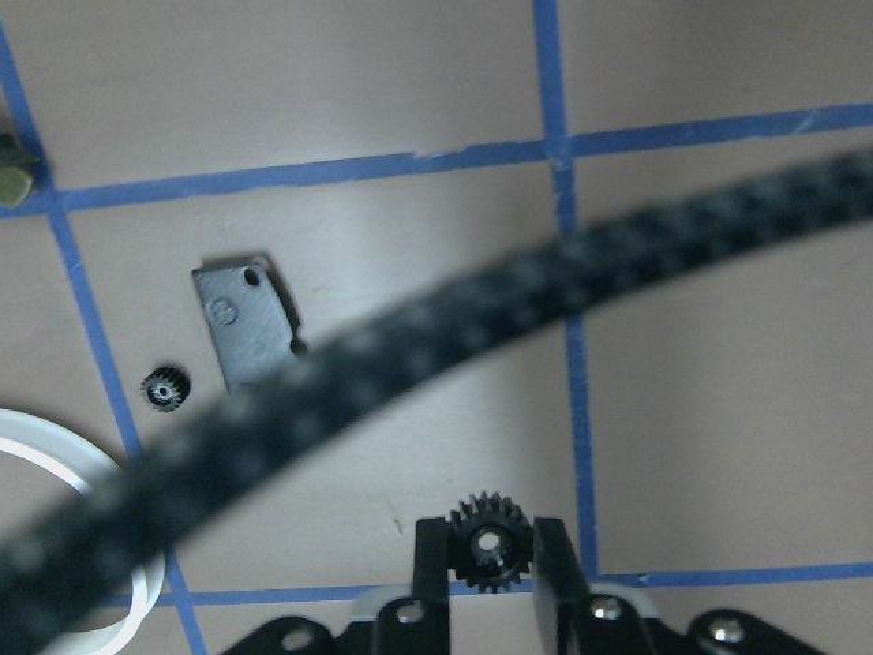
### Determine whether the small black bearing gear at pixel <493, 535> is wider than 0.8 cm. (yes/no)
Yes.

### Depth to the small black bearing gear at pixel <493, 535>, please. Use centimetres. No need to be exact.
Estimated at 15 cm.

